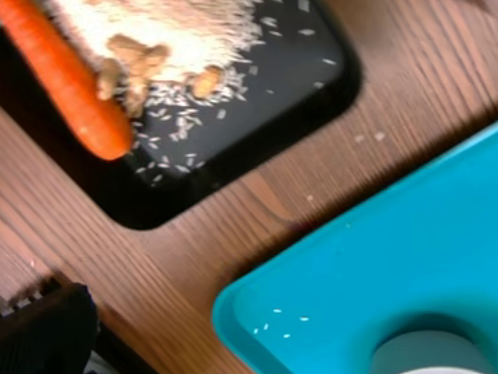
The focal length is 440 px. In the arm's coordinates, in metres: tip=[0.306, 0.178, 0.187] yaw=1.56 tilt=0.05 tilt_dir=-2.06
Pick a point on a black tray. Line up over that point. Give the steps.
Black tray: at (299, 91)
Spot straight below the gripper: (316, 78)
Error right in the picture ≈ -0.011 m
Error up in the picture ≈ -0.009 m
Picture right, in the arm's axes = (cos(yaw), sin(yaw)) = (cos(1.56), sin(1.56)) = (0.011, 1.000)
Picture up, in the arm's axes = (-sin(yaw), cos(yaw)) = (-1.000, 0.011)
Move = error right * picture right + error up * picture up = -0.011 * (0.011, 1.000) + (-0.009) * (-1.000, 0.011) = (0.009, -0.011) m
Goal = tip + move = (0.306, 0.178) + (0.009, -0.011) = (0.315, 0.167) m
Distance to move = sqrt(0.009^2 + (-0.011)^2) = 0.014 m
Already lined up (within 0.02 m)? 0.014 < 0.02, so yes
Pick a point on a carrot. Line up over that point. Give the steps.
Carrot: at (94, 117)
Spot straight below the gripper: (316, 78)
Error right in the picture ≈ -0.132 m
Error up in the picture ≈ -0.019 m
Picture right, in the arm's axes = (cos(yaw), sin(yaw)) = (cos(1.56), sin(1.56)) = (0.011, 1.000)
Picture up, in the arm's axes = (-sin(yaw), cos(yaw)) = (-1.000, 0.011)
Move = error right * picture right + error up * picture up = -0.132 * (0.011, 1.000) + (-0.019) * (-1.000, 0.011) = (0.018, -0.132) m
Goal = tip + move = (0.306, 0.178) + (0.018, -0.132) = (0.324, 0.046) m
Distance to move = sqrt(0.018^2 + (-0.132)^2) = 0.133 m
Already lined up (within 0.02 m)? 0.133 >= 0.02, so no
